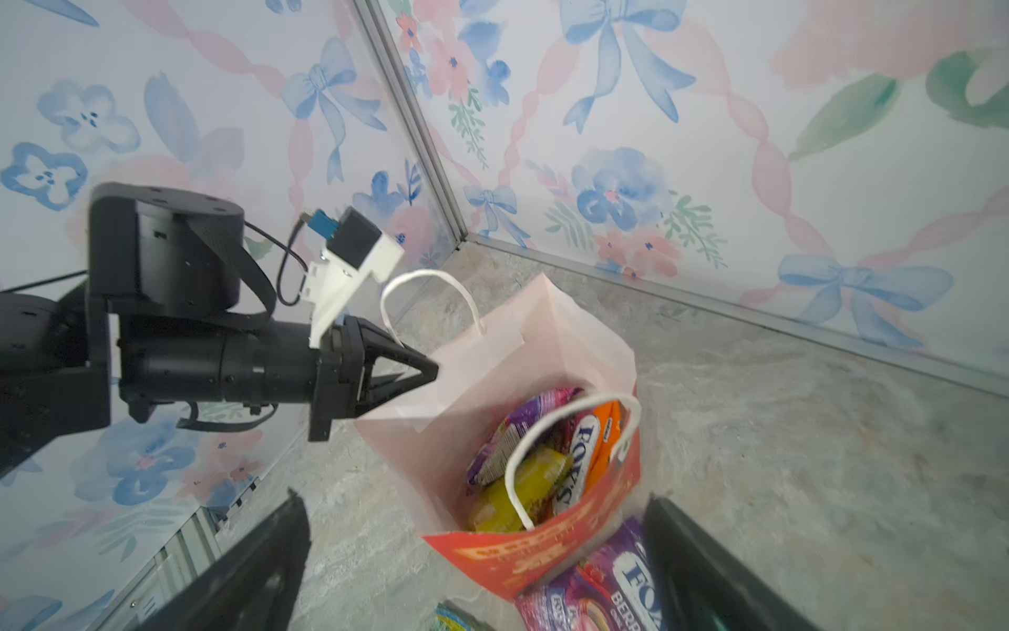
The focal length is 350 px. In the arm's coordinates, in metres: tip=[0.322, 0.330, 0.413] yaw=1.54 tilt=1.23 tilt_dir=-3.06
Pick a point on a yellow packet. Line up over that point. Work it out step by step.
Yellow packet: pixel (544, 467)
Where the gripper would land: (585, 627)
Offset right in the image ≈ -0.005 m
Offset up in the image ≈ 0.103 m
Image right, in the arm's axes = (cos(yaw), sin(yaw)) = (cos(1.54), sin(1.54)) = (0.031, 1.000)
Image up, in the arm's axes = (-sin(yaw), cos(yaw)) = (-1.000, 0.031)
Move = offset right × image right + offset up × image up = -0.005 × (0.031, 1.000) + 0.103 × (-1.000, 0.031) = (-0.103, -0.002) m
New position = tip + move = (0.322, 0.330) + (-0.103, -0.002) = (0.219, 0.328) m
Length of the move = √((-0.103)² + (-0.002)²) = 0.103 m
Lined up before moving (within 0.02 m)? 0.103 ≥ 0.02, so no
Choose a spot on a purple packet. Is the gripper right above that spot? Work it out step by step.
Purple packet: pixel (488, 465)
Where the gripper would land: (585, 627)
Offset right in the image ≈ -0.063 m
Offset up in the image ≈ 0.115 m
Image right, in the arm's axes = (cos(yaw), sin(yaw)) = (cos(1.54), sin(1.54)) = (0.031, 1.000)
Image up, in the arm's axes = (-sin(yaw), cos(yaw)) = (-1.000, 0.031)
Move = offset right × image right + offset up × image up = -0.063 × (0.031, 1.000) + 0.115 × (-1.000, 0.031) = (-0.117, -0.059) m
New position = tip + move = (0.322, 0.330) + (-0.117, -0.059) = (0.205, 0.271) m
Length of the move = √((-0.117)² + (-0.059)²) = 0.131 m
Lined up (within 0.02 m)? 0.131 ≥ 0.02, so no
